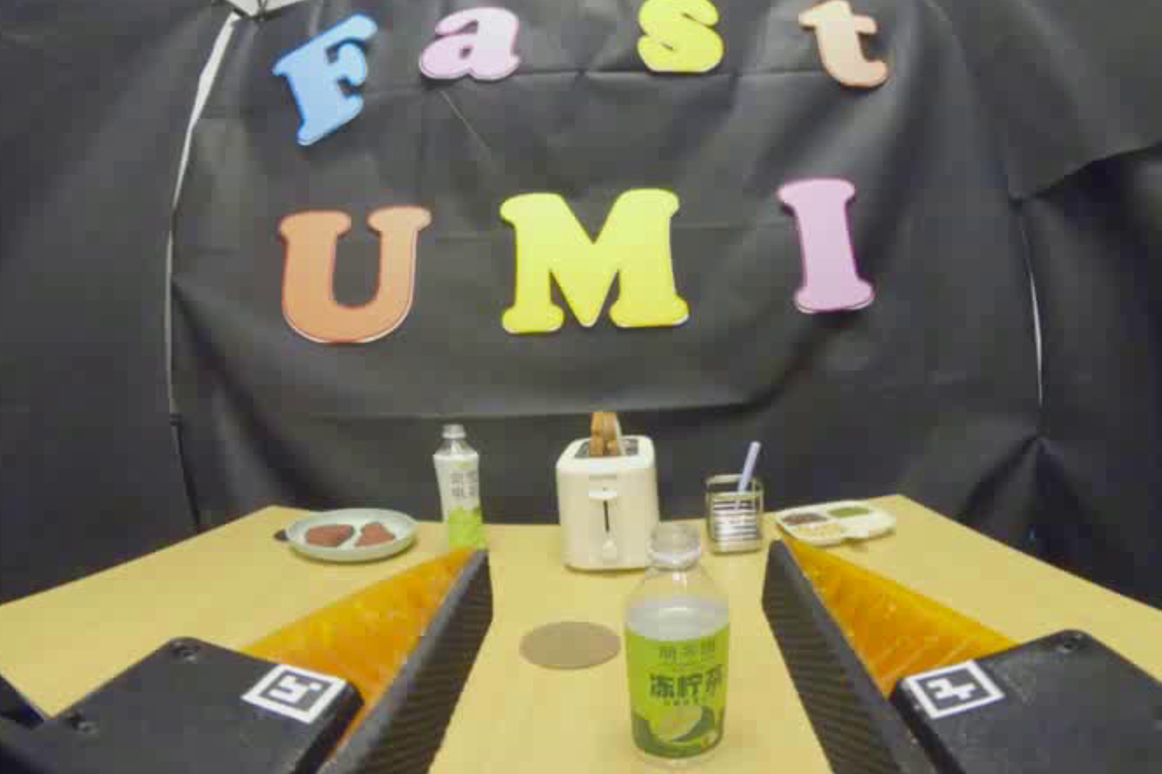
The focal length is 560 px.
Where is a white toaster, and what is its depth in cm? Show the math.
Pixel: (607, 502)
Opposite edges: (557, 506), (655, 501)
Size in the image = √((655 − 557)² + (506 − 501)²) = 98 px
Actual size ≈ 11.7 cm
Depth = focal length × actual size / size in the image = 560 × 11.7 / 98 = 66.9 cm
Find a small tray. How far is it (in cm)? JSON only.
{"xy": [836, 521], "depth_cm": 71.1}
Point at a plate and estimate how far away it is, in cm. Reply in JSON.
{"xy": [350, 535], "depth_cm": 67.2}
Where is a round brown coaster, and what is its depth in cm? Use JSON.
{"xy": [570, 643], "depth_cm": 43.3}
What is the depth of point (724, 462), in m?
0.97
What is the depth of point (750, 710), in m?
0.31
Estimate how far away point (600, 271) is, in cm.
100.3
